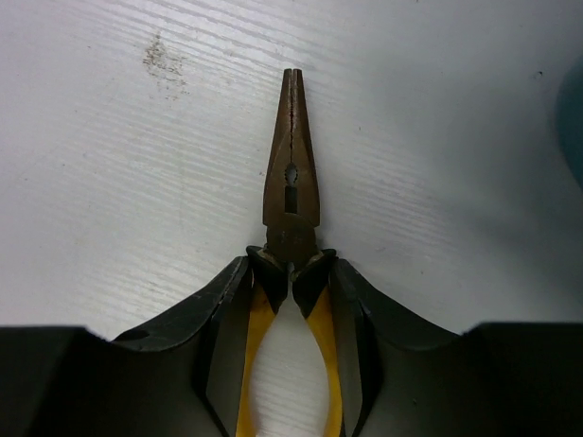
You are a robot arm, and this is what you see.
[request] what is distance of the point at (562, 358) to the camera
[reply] around 3.2 cm
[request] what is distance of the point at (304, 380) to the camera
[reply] around 16.1 cm
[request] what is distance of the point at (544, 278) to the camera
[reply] around 15.0 cm
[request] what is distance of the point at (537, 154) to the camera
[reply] around 14.1 cm
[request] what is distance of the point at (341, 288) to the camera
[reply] around 11.1 cm
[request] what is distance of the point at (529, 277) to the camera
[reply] around 15.0 cm
